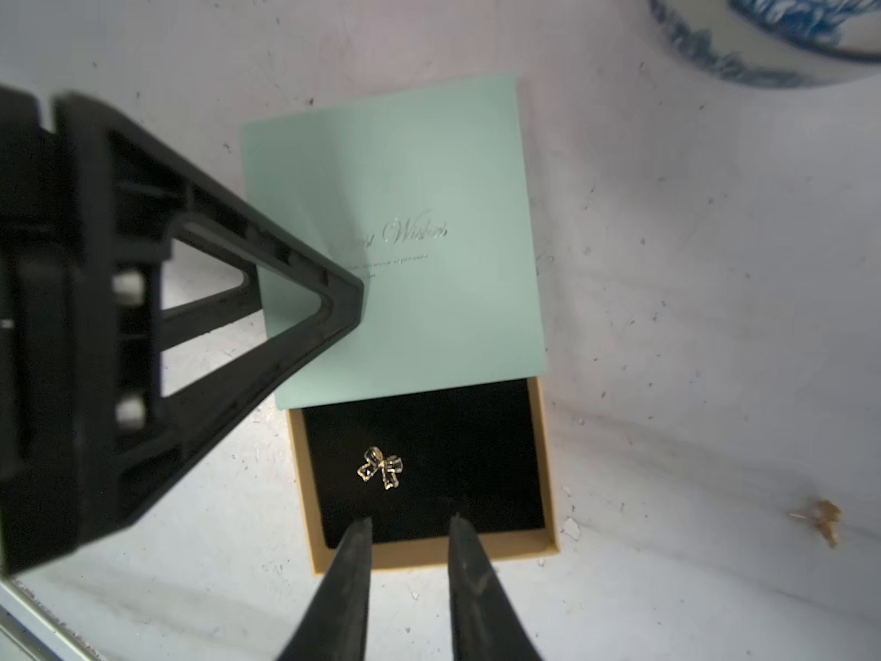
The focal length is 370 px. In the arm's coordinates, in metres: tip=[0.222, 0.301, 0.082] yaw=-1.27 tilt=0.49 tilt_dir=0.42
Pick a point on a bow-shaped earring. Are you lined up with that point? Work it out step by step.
Bow-shaped earring: pixel (389, 464)
Going straight down, the gripper lands at: (423, 464)
Gap right in the picture ≈ -0.015 m
Gap up in the picture ≈ 0.000 m
Picture right, in the arm's axes = (cos(yaw), sin(yaw)) = (cos(-1.27), sin(-1.27)) = (0.296, -0.955)
Picture up, in the arm's axes = (-sin(yaw), cos(yaw)) = (0.955, 0.296)
Move = gap right × picture right + gap up × picture up = -0.015 × (0.296, -0.955) + 0.000 × (0.955, 0.296) = (-0.004, 0.014) m
Target = tip + move = (0.222, 0.301) + (-0.004, 0.014) = (0.218, 0.315) m
Distance to move = √((-0.004)² + 0.014²) = 0.015 m
Lined up (within 0.02 m)? 0.015 < 0.02, so yes
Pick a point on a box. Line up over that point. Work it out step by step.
Box: pixel (466, 437)
Going straight down, the gripper lands at: (423, 464)
Gap right in the picture ≈ 0.017 m
Gap up in the picture ≈ 0.011 m
Picture right, in the arm's axes = (cos(yaw), sin(yaw)) = (cos(-1.27), sin(-1.27)) = (0.296, -0.955)
Picture up, in the arm's axes = (-sin(yaw), cos(yaw)) = (0.955, 0.296)
Move = gap right × picture right + gap up × picture up = 0.017 × (0.296, -0.955) + 0.011 × (0.955, 0.296) = (0.016, -0.013) m
Target = tip + move = (0.222, 0.301) + (0.016, -0.013) = (0.238, 0.288) m
Distance to move = √(0.016² + (-0.013)²) = 0.021 m
Lined up to begin with (within 0.02 m)? 0.021 ≥ 0.02, so no
